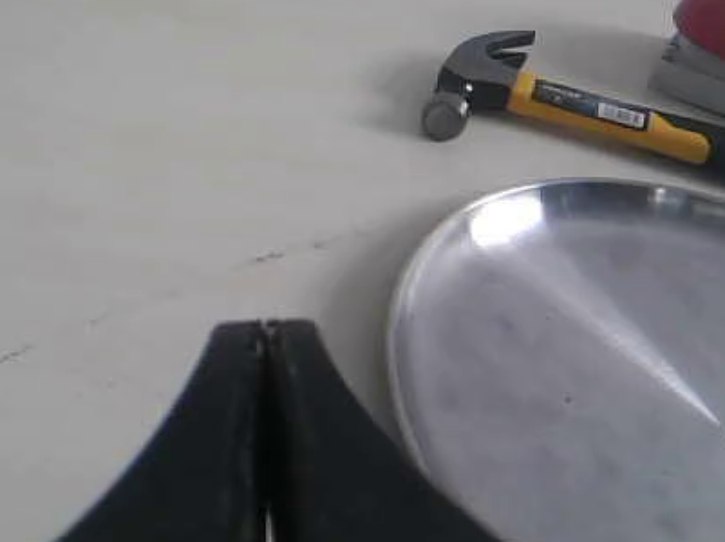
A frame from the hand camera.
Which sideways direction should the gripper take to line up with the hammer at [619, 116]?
right
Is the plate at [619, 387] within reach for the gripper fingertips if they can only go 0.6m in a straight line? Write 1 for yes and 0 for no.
1
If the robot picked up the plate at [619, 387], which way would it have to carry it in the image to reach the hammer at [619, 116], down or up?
up
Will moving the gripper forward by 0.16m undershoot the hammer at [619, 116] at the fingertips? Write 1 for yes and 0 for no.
1
